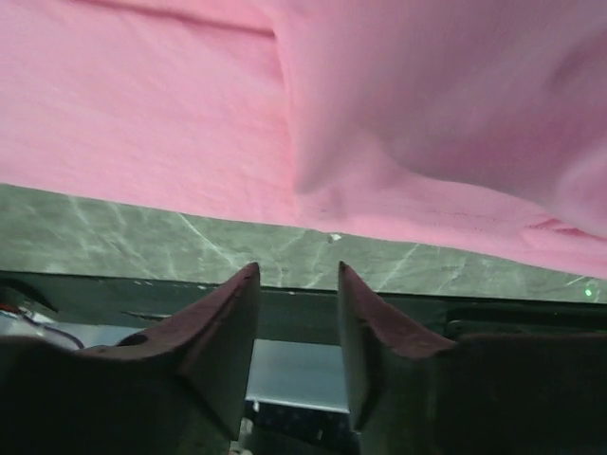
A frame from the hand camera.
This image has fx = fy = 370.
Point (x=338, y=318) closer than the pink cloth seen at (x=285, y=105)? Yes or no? no
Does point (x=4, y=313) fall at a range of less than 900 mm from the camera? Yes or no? yes
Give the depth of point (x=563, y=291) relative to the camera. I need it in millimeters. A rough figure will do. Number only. 231
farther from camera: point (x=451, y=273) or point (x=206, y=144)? point (x=451, y=273)
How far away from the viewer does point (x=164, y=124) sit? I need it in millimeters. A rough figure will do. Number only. 165
